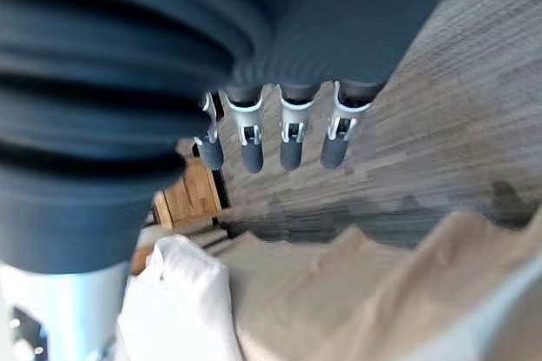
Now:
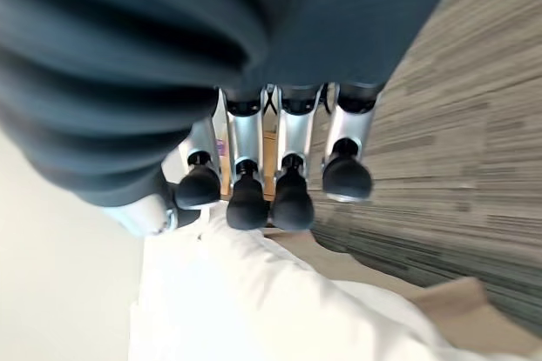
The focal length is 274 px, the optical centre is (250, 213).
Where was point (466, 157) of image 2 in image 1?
hidden
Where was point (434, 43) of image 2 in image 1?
hidden
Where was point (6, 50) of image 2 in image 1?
on the gripper
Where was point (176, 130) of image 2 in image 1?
on the gripper
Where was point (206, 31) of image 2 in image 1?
on the gripper
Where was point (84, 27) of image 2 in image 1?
on the gripper
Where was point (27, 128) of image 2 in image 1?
on the gripper
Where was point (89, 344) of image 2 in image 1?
out of view
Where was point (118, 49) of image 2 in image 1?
on the gripper
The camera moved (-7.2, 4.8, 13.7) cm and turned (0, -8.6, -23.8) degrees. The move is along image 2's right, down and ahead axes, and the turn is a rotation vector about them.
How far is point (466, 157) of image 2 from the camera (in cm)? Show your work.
Match in image 1: hidden, so can't triangulate
Estimated depth ≈ 74.9 cm
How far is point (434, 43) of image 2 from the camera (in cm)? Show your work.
Match in image 1: hidden, so can't triangulate
Estimated depth ≈ 87.3 cm
